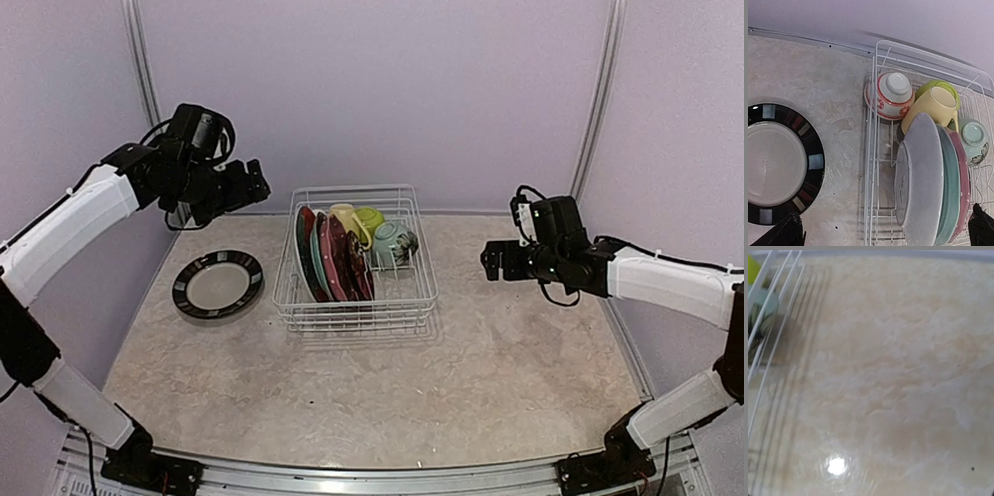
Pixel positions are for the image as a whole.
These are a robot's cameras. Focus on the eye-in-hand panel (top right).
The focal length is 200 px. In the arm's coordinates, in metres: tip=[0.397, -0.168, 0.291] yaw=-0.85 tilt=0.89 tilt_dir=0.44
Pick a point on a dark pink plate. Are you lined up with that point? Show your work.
Dark pink plate: at (963, 183)
Where the gripper would land if it went straight down: (833, 207)
Offset right in the image: about 0.139 m
Offset up in the image: about 0.028 m
Image right, in the arm's axes = (cos(yaw), sin(yaw)) = (cos(-0.85), sin(-0.85)) = (0.660, -0.751)
Image up, in the arm's axes = (-sin(yaw), cos(yaw)) = (0.751, 0.660)
Move = offset right * image right + offset up * image up = 0.139 * (0.660, -0.751) + 0.028 * (0.751, 0.660) = (0.113, -0.086) m
Goal = tip + move = (0.397, -0.168) + (0.113, -0.086) = (0.510, -0.254) m
Distance to move = sqrt(0.113^2 + (-0.086)^2) = 0.142 m
Lined up (within 0.02 m)? 0.142 >= 0.02, so no
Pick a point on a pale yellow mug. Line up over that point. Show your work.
Pale yellow mug: at (931, 103)
Where the gripper would land if it went straight down: (833, 207)
Offset right in the image: about 0.145 m
Offset up in the image: about 0.172 m
Image right, in the arm's axes = (cos(yaw), sin(yaw)) = (cos(-0.85), sin(-0.85)) = (0.660, -0.751)
Image up, in the arm's axes = (-sin(yaw), cos(yaw)) = (0.751, 0.660)
Move = offset right * image right + offset up * image up = 0.145 * (0.660, -0.751) + 0.172 * (0.751, 0.660) = (0.225, 0.005) m
Goal = tip + move = (0.397, -0.168) + (0.225, 0.005) = (0.622, -0.163) m
Distance to move = sqrt(0.225^2 + 0.005^2) = 0.225 m
Lined up before moving (within 0.02 m)? 0.225 >= 0.02, so no
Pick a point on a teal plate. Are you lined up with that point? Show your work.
Teal plate: at (951, 181)
Where the gripper would land if it went straight down: (833, 207)
Offset right in the image: about 0.118 m
Offset up in the image: about 0.032 m
Image right, in the arm's axes = (cos(yaw), sin(yaw)) = (cos(-0.85), sin(-0.85)) = (0.660, -0.751)
Image up, in the arm's axes = (-sin(yaw), cos(yaw)) = (0.751, 0.660)
Move = offset right * image right + offset up * image up = 0.118 * (0.660, -0.751) + 0.032 * (0.751, 0.660) = (0.102, -0.067) m
Goal = tip + move = (0.397, -0.168) + (0.102, -0.067) = (0.499, -0.235) m
Distance to move = sqrt(0.102^2 + (-0.067)^2) = 0.122 m
Lined up (within 0.02 m)? 0.122 >= 0.02, so no
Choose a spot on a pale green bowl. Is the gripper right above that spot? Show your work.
Pale green bowl: at (974, 140)
Where the gripper would land if it went straight down: (833, 207)
Offset right in the image: about 0.264 m
Offset up in the image: about 0.123 m
Image right, in the arm's axes = (cos(yaw), sin(yaw)) = (cos(-0.85), sin(-0.85)) = (0.660, -0.751)
Image up, in the arm's axes = (-sin(yaw), cos(yaw)) = (0.751, 0.660)
Move = offset right * image right + offset up * image up = 0.264 * (0.660, -0.751) + 0.123 * (0.751, 0.660) = (0.267, -0.117) m
Goal = tip + move = (0.397, -0.168) + (0.267, -0.117) = (0.664, -0.285) m
Distance to move = sqrt(0.267^2 + (-0.117)^2) = 0.292 m
Lined up (within 0.02 m)? 0.292 >= 0.02, so no
